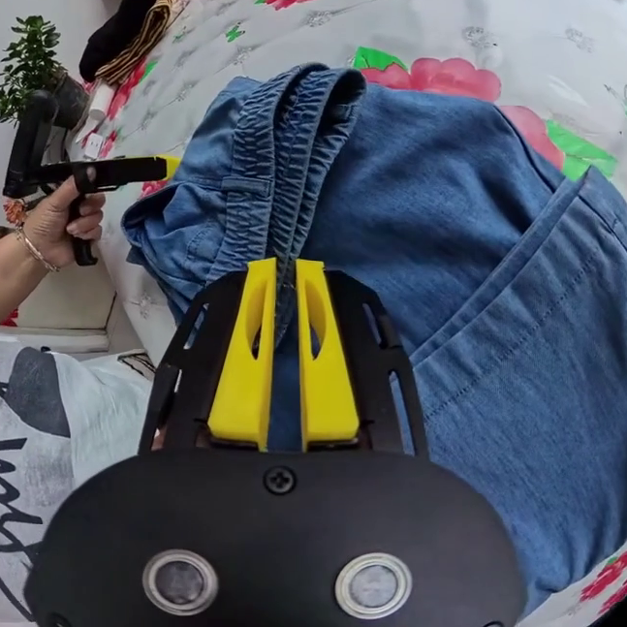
**Question:** Is the spot at pixel (117, 131) nearer the camera than the spot at pixel (442, 360) is?
**Answer:** no

**Question:** Is the spot at pixel (455, 251) nearer the camera than the spot at pixel (155, 78) is?
**Answer:** yes

**Question:** Is the spot at pixel (368, 218) nearer the camera than the spot at pixel (198, 79) is?
**Answer:** yes

**Question:** Estimate the distance that separates the spot at pixel (118, 81) and the spot at pixel (368, 218). [centimeters]
**Answer:** 83.0 centimeters

